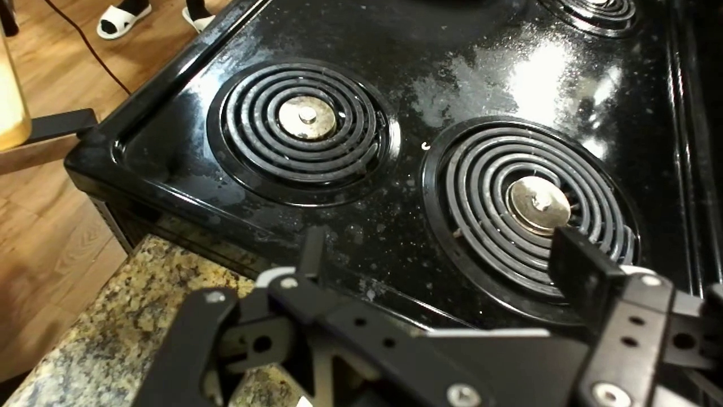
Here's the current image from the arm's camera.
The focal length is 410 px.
Checking: how far is the granite counter located at (130,316) from my camera right now? Answer in a sentence. -> It's 13.1 inches away.
